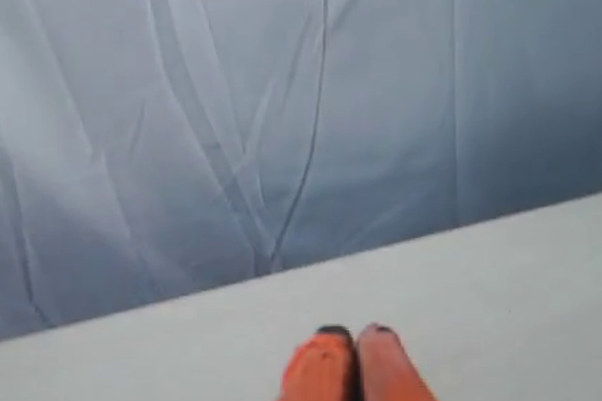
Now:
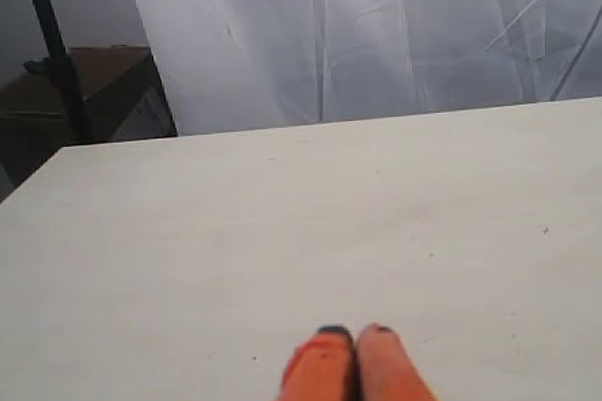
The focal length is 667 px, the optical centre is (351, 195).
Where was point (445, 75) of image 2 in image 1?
[166, 234]
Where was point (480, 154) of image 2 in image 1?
[205, 366]
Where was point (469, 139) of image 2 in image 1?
[193, 343]
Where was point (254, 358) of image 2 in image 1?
out of view
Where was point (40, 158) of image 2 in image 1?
out of view
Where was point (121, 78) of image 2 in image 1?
out of view
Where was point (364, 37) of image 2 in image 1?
[69, 210]
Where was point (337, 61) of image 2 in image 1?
[40, 237]
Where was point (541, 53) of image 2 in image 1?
[259, 204]
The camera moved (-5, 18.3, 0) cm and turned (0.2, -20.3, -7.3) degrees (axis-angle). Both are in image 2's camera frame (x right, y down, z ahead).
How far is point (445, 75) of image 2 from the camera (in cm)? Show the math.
Same point in image 1: (166, 234)
Lens distortion: small
Without the rotation = (166, 234) rotated by (-0.2, 20.3, 7.3) degrees = (403, 227)
Shift in y = 227 - 75 = 152 px
Pixels from centre = 227 - 195 = 32 px
Depth = (focal length * move down - pixels from centre * move ahead) / shift = (667 * 18.3 - 32 * 0) / 152 = (12206.1 - 0) / 152 = 12206.1 / 152 = 80.3 cm
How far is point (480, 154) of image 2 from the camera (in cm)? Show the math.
Same point in image 1: (205, 366)
Lens distortion: small
Without the rotation = (205, 366) rotated by (-0.2, 20.3, 7.3) degrees = (423, 361)
Shift in y = 361 - 154 = 207 px
Pixels from centre = 361 - 195 = 166 px
Depth = (focal length * move down - pixels from centre * move ahead) / shift = (667 * 18.3 - 166 * 0) / 207 = (12206.1 - 0) / 207 = 12206.1 / 207 = 59.0 cm
